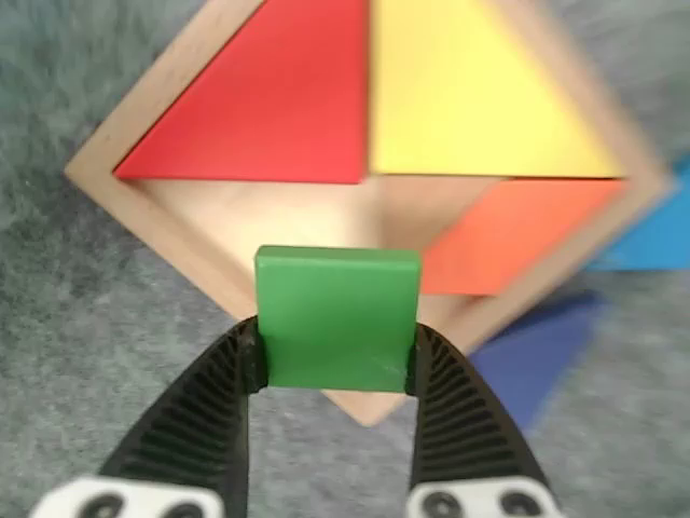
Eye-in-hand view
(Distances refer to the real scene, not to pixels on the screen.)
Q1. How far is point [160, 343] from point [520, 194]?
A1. Somewhere around 12.1 centimetres.

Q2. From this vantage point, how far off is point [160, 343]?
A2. Somewhere near 16.2 centimetres.

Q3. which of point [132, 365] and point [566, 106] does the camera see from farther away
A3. The more distant is point [132, 365].

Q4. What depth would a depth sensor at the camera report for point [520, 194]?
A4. Estimated at 13.5 centimetres.

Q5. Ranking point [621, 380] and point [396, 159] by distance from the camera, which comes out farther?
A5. Point [621, 380] is the farther one.

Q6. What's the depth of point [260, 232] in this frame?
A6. Its depth is about 14.9 centimetres.

